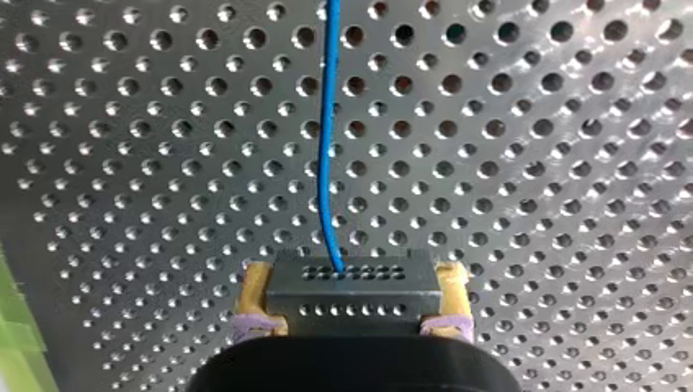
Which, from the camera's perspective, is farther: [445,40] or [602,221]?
[602,221]

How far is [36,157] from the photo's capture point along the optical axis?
0.242 meters

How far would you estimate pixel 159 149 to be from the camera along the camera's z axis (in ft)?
0.768

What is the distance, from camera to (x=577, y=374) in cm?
29.4

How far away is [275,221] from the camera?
0.824ft

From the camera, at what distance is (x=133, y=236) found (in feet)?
0.872

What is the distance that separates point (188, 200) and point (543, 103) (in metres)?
0.172

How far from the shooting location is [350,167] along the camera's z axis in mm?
234

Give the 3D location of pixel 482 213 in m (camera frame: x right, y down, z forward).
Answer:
(0.065, 0.002, 0.238)

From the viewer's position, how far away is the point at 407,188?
23.4 cm

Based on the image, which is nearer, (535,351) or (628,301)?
(628,301)

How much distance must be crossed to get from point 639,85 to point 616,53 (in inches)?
0.71

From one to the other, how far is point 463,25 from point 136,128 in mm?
152

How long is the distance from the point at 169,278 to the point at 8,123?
0.361 ft

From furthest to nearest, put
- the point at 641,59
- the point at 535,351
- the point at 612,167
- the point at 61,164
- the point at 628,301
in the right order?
the point at 535,351
the point at 628,301
the point at 61,164
the point at 612,167
the point at 641,59

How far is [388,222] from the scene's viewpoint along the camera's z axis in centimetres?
24.6

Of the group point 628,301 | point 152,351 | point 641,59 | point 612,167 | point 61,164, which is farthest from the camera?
point 152,351

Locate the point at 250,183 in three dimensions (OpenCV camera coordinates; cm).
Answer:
(-4.8, -1.3, 24.2)

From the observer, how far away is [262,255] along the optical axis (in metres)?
0.264

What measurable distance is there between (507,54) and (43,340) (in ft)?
1.062

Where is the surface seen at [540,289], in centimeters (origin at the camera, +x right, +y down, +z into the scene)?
(10.1, 4.2, 26.1)

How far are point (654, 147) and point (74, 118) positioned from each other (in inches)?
10.27

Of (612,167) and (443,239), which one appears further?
(443,239)
